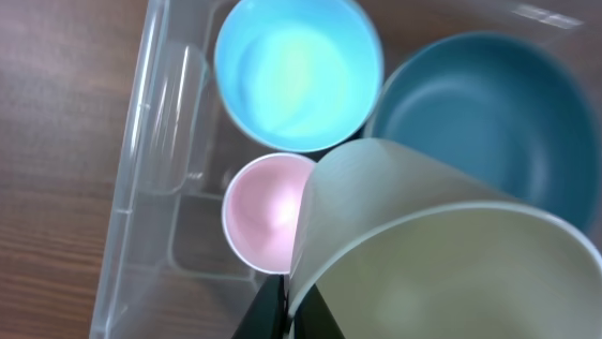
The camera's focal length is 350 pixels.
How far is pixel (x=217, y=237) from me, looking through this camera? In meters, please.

0.304 m.

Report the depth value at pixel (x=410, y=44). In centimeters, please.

33.7 cm.

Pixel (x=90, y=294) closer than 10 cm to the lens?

No.

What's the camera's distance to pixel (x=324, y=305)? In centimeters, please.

7.4 cm.

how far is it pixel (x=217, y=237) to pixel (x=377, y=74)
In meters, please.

0.189 m.

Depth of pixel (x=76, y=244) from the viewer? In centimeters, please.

27.9 cm.

